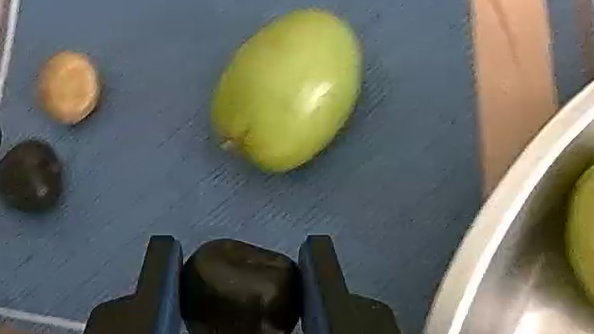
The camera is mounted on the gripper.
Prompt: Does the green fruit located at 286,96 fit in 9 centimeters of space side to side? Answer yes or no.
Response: Yes.

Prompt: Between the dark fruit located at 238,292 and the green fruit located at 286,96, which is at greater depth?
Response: green fruit

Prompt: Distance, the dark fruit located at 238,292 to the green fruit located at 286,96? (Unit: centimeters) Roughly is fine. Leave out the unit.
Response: 7

